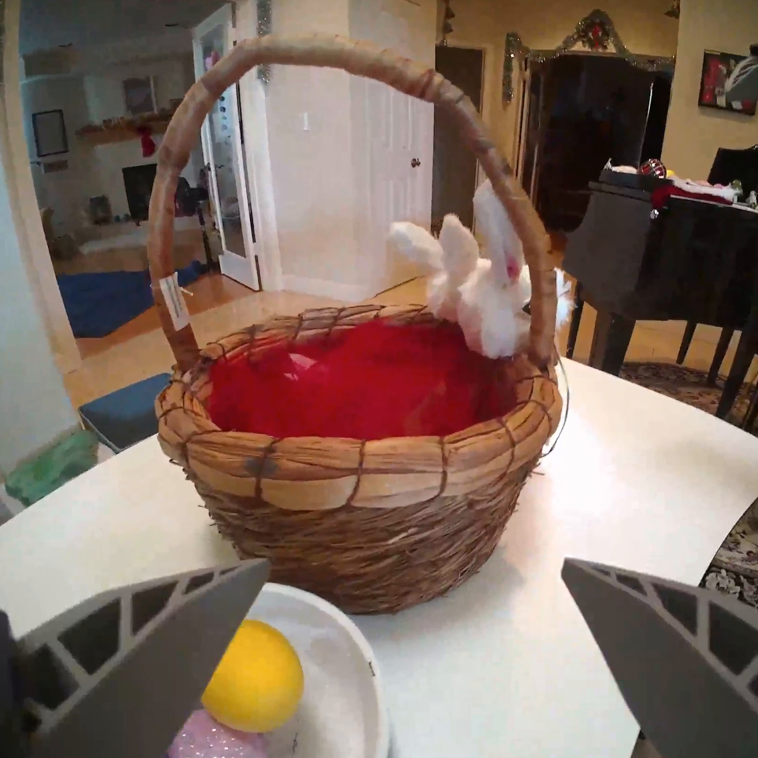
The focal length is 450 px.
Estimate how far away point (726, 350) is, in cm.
219.9
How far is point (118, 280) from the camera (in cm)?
378.3
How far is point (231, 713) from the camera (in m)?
0.154
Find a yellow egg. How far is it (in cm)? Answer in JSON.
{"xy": [255, 690], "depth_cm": 15.6}
